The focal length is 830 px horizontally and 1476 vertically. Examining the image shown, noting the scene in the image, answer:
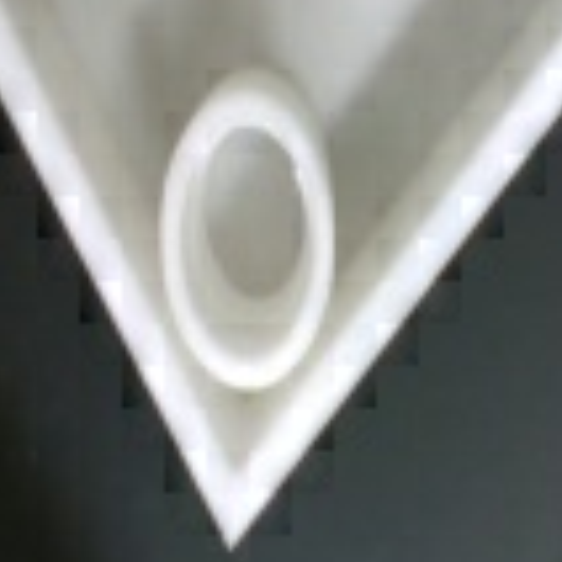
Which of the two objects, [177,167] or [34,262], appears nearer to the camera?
[177,167]

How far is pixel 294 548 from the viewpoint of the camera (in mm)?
198

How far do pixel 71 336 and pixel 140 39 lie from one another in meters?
0.04

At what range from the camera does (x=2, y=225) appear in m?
0.19

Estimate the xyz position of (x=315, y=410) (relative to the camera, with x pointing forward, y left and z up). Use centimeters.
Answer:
(15.9, -0.7, -1.4)

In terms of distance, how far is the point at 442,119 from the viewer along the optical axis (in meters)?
0.18

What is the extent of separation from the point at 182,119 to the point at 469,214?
0.06m

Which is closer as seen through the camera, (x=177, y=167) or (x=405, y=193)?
(x=177, y=167)

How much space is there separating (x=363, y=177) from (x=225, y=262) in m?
0.03

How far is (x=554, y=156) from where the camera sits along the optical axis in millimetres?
183

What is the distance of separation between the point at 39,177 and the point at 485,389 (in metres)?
0.10

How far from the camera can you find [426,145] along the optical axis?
181mm

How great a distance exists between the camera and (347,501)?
196 millimetres

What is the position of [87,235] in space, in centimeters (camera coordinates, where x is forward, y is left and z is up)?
(15.9, 3.6, 0.5)

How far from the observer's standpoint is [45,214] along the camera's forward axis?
0.19m

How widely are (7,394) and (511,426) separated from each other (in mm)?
115

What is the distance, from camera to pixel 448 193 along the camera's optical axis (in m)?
0.15

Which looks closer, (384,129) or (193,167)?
(193,167)

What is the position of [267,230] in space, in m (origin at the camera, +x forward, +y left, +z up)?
(0.184, 0.003, 0.006)

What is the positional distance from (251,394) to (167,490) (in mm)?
34

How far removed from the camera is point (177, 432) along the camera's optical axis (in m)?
0.16
